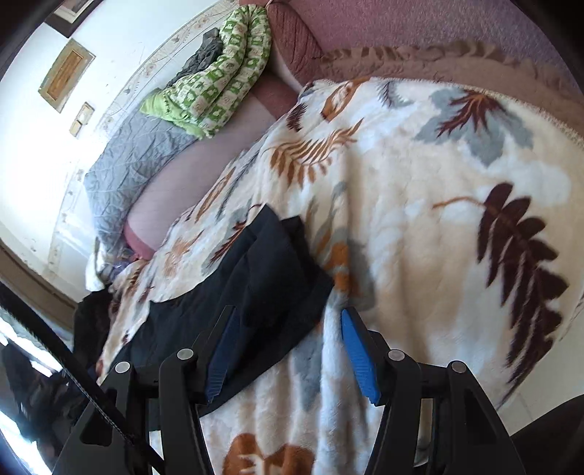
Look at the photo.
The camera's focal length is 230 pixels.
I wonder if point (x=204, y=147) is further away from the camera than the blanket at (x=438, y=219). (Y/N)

Y.

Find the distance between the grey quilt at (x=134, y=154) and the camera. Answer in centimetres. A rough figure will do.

The grey quilt at (x=134, y=154) sits about 55 cm away.

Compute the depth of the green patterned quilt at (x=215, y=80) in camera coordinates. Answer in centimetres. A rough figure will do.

The depth is 43 cm.

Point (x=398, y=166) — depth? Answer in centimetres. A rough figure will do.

Depth: 17 cm.

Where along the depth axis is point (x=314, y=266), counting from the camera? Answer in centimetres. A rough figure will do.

Looks like 16 cm.

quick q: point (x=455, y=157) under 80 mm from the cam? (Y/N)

N.

